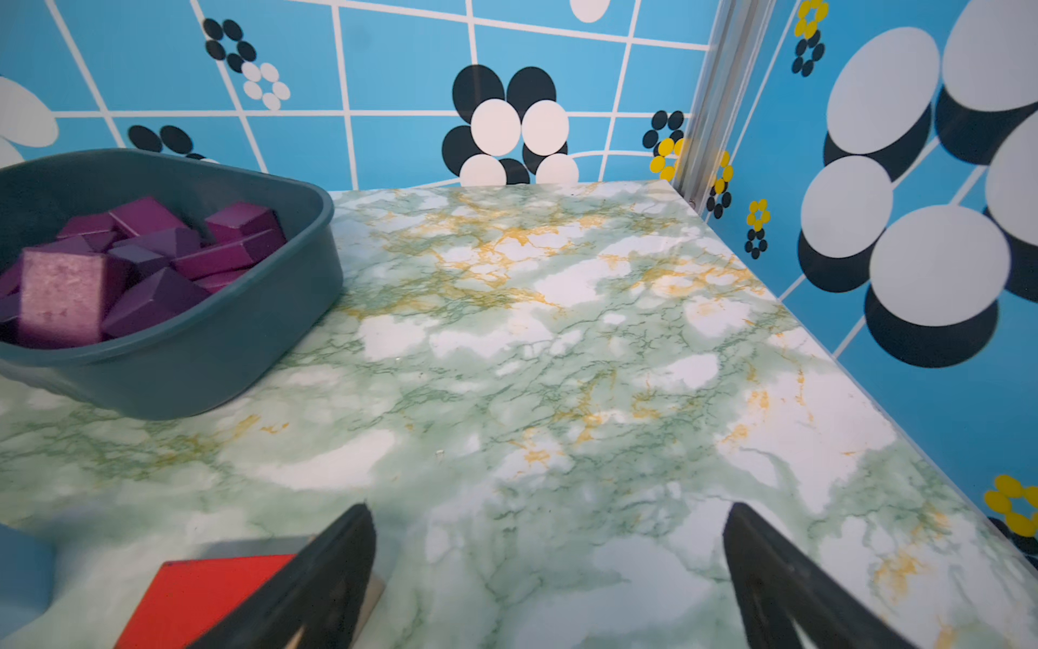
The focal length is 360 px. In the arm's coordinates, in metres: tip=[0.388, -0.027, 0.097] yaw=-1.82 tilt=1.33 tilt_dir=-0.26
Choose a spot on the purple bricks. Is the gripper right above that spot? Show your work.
Purple bricks: pixel (152, 304)
Spot straight below the gripper: (528, 614)
Gap right in the picture: about -0.205 m
Gap up in the picture: about 0.109 m
Picture right, in the arm's axes = (cos(yaw), sin(yaw)) = (cos(-1.82), sin(-1.82)) = (-0.247, -0.969)
Picture up, in the arm's axes = (-sin(yaw), cos(yaw)) = (0.969, -0.247)
Move = gap right * picture right + gap up * picture up = -0.205 * (-0.247, -0.969) + 0.109 * (0.969, -0.247) = (0.156, 0.172) m
Target = tip + move = (0.388, -0.027) + (0.156, 0.172) = (0.544, 0.145) m
Length of the move = sqrt(0.156^2 + 0.172^2) = 0.232 m
Lined up (within 0.02 m)? 0.232 >= 0.02, so no
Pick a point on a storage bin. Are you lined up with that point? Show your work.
Storage bin: pixel (225, 361)
Spot straight below the gripper: (528, 614)
Gap right in the picture: about -0.163 m
Gap up in the picture: about 0.089 m
Picture right, in the arm's axes = (cos(yaw), sin(yaw)) = (cos(-1.82), sin(-1.82)) = (-0.247, -0.969)
Picture up, in the arm's axes = (-sin(yaw), cos(yaw)) = (0.969, -0.247)
Move = gap right * picture right + gap up * picture up = -0.163 * (-0.247, -0.969) + 0.089 * (0.969, -0.247) = (0.127, 0.136) m
Target = tip + move = (0.388, -0.027) + (0.127, 0.136) = (0.515, 0.109) m
Length of the move = sqrt(0.127^2 + 0.136^2) = 0.186 m
Lined up (within 0.02 m)? 0.186 >= 0.02, so no
